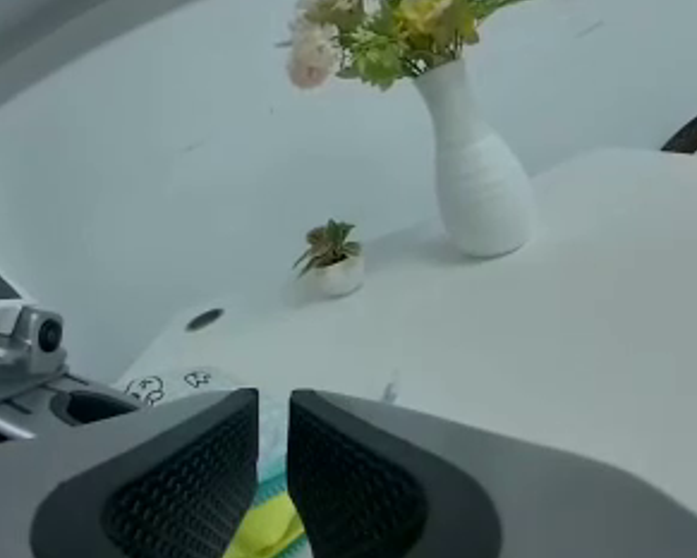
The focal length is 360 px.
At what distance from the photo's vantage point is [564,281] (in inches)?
11.62

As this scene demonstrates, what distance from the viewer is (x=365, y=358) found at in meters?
0.313

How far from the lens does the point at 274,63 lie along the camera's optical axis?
2.069 feet

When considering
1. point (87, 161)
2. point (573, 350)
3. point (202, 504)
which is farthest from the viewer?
point (87, 161)

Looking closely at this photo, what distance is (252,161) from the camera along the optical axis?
2.227 ft

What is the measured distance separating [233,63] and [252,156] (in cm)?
19.8

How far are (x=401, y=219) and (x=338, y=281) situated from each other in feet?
1.332

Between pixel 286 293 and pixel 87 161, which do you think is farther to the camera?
pixel 87 161

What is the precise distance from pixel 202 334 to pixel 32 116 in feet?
2.010

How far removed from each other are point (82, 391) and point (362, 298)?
1.006 feet

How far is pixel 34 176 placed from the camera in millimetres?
569

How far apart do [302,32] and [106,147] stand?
1.878 feet

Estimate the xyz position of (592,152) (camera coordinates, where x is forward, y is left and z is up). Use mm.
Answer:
(542, -415, 193)

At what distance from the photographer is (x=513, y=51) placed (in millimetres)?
744

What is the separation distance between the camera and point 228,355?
405mm

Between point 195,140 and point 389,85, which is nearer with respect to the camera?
point 389,85

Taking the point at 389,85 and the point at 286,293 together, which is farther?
the point at 286,293

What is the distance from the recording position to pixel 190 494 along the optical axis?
2.88 inches

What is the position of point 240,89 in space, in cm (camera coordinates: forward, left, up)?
(63.1, 20.7, 37.4)

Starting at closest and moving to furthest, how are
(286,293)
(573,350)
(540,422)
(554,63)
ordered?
(540,422), (573,350), (286,293), (554,63)

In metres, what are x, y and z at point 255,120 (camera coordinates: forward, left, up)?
(0.656, 0.181, 0.313)

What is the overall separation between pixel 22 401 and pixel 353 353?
253 millimetres

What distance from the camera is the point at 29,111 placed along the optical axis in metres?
0.524
